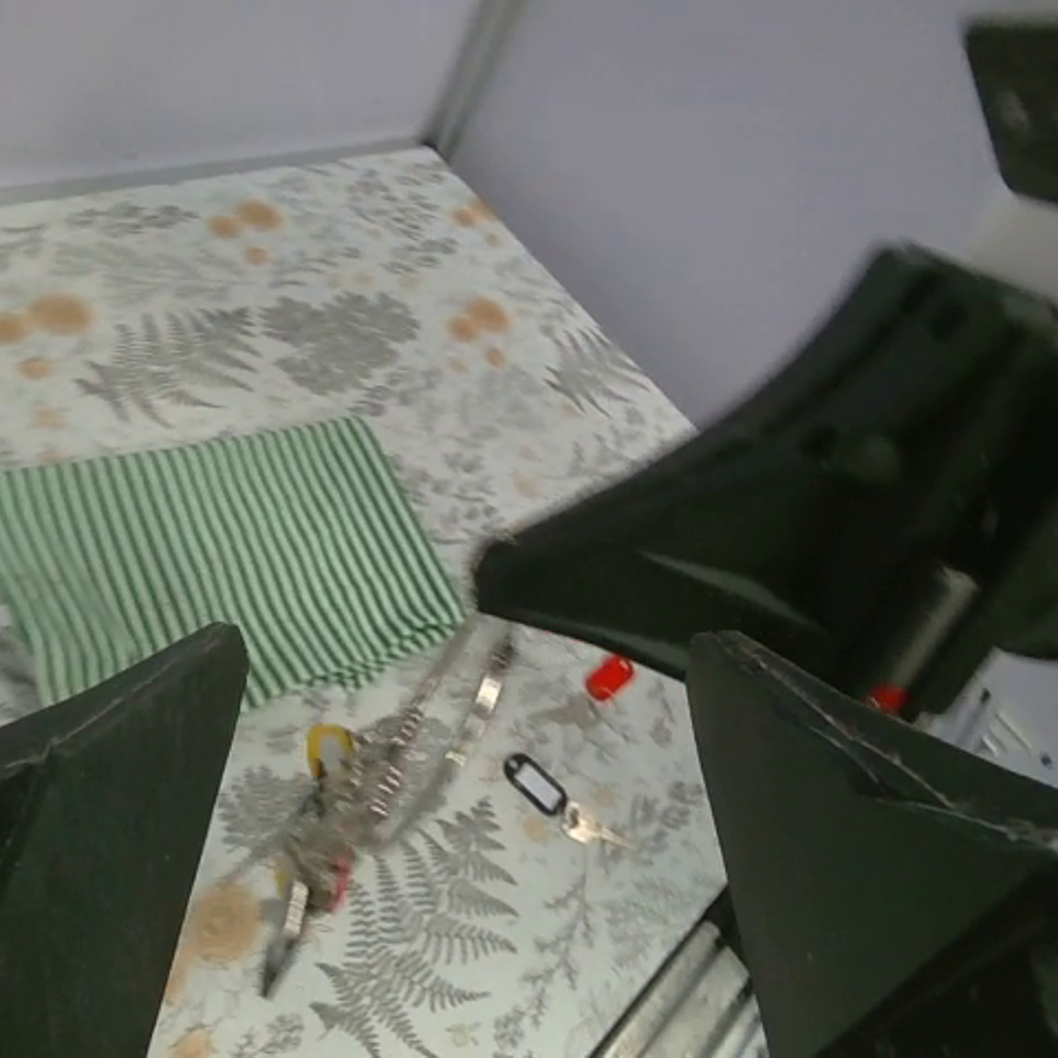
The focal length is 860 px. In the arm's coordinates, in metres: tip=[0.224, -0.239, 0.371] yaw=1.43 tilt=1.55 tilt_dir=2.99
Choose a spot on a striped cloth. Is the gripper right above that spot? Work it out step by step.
Striped cloth: at (281, 534)
Going straight down, the gripper lands at: (173, 1005)
Gap right in the image ≈ 0.009 m
Gap up in the image ≈ 0.277 m
Image right, in the arm's axes = (cos(yaw), sin(yaw)) = (cos(1.43), sin(1.43)) = (0.140, 0.990)
Image up, in the arm's axes = (-sin(yaw), cos(yaw)) = (-0.990, 0.140)
Move = gap right × image right + gap up × image up = 0.009 × (0.140, 0.990) + 0.277 × (-0.990, 0.140) = (-0.273, 0.048) m
New position = tip + move = (0.224, -0.239) + (-0.273, 0.048) = (-0.049, -0.191) m
Length of the move = √((-0.273)² + 0.048²) = 0.277 m
Lined up (within 0.02 m)? 0.277 ≥ 0.02, so no
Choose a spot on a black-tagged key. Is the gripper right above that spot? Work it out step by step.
Black-tagged key: at (525, 772)
Going straight down, the gripper lands at: (173, 1005)
Gap right in the image ≈ 0.189 m
Gap up in the image ≈ 0.146 m
Image right, in the arm's axes = (cos(yaw), sin(yaw)) = (cos(1.43), sin(1.43)) = (0.140, 0.990)
Image up, in the arm's axes = (-sin(yaw), cos(yaw)) = (-0.990, 0.140)
Move = gap right × image right + gap up × image up = 0.189 × (0.140, 0.990) + 0.146 × (-0.990, 0.140) = (-0.118, 0.208) m
New position = tip + move = (0.224, -0.239) + (-0.118, 0.208) = (0.106, -0.031) m
Length of the move = √((-0.118)² + 0.208²) = 0.239 m
Lined up (within 0.02 m)? 0.239 ≥ 0.02, so no
